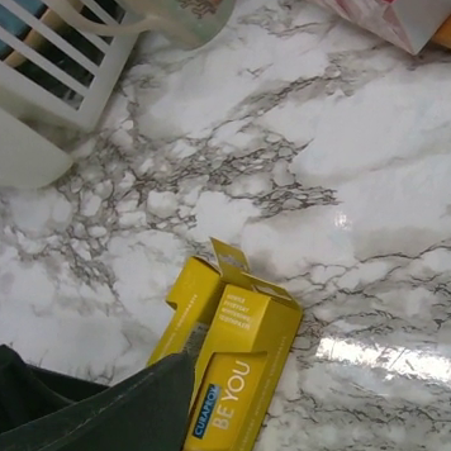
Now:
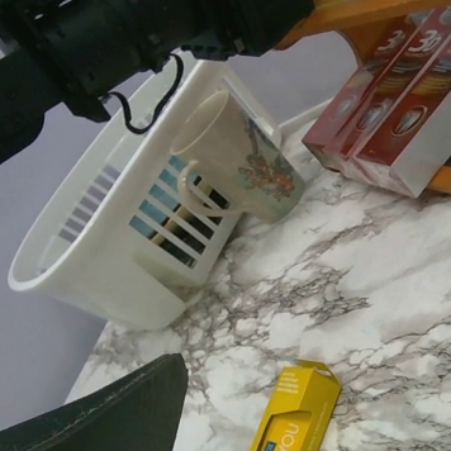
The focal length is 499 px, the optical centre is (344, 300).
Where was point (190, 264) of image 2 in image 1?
[70, 98]
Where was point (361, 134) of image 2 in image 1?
out of view
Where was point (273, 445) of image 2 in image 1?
[216, 389]
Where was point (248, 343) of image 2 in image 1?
[168, 228]
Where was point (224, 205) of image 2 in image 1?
[116, 13]
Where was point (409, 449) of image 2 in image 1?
[395, 410]
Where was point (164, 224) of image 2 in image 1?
[23, 38]
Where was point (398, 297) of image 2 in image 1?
[379, 197]
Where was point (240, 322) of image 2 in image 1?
[153, 195]
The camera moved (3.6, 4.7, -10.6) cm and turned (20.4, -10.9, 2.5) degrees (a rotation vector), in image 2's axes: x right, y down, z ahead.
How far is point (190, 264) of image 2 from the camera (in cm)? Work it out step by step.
Match in image 1: (70, 98)
Lens distortion: small
With the camera's turn undone = (70, 98) rotated by (-20.4, 10.9, -2.5) degrees = (193, 302)
Parallax in y = 302 - 264 = 38 px
Pixels from centre = 302 - 300 = 2 px
Depth = (focal length · move down - pixels from centre · move ahead) / parallax = (499 · 4.7 - 2 · (-10.6)) / 38 = (2345.3 - (-21.2)) / 38 = 2366.5 / 38 = 62.3 cm
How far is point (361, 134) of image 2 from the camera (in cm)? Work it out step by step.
Match in image 1: out of view, so can't triangulate
Estimated depth ≈ 45.6 cm
